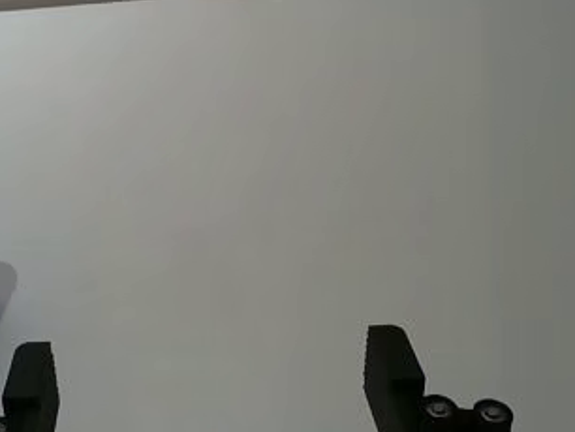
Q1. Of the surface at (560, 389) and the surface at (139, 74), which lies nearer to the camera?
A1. surface at (560, 389)

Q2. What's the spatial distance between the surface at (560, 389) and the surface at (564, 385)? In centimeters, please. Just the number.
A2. 0.2

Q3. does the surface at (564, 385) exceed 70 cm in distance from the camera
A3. no

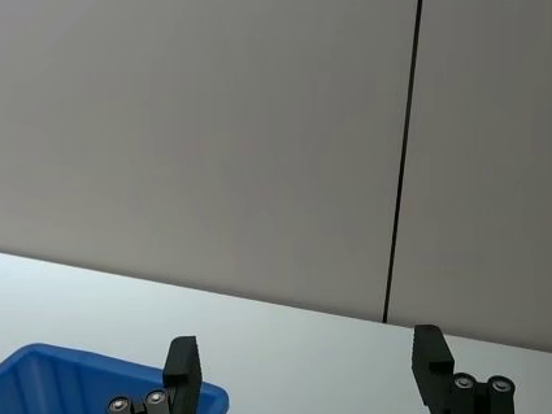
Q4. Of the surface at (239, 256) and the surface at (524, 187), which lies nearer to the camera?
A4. surface at (524, 187)

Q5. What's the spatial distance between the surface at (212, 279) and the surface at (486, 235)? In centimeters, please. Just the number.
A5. 31.9

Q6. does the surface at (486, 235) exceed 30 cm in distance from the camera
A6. yes

